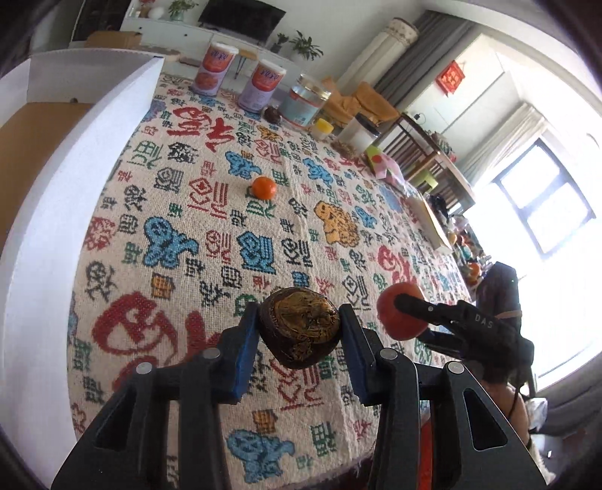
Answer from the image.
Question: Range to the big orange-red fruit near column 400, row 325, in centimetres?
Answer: Approximately 21.2 cm.

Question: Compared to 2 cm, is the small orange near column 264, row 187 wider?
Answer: Yes

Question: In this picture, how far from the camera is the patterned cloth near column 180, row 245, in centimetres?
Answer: That's 21.0 cm.

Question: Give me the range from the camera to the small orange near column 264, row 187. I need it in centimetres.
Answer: Somewhere near 29.5 cm.

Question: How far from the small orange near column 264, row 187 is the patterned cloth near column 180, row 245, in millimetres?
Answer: approx 136 mm

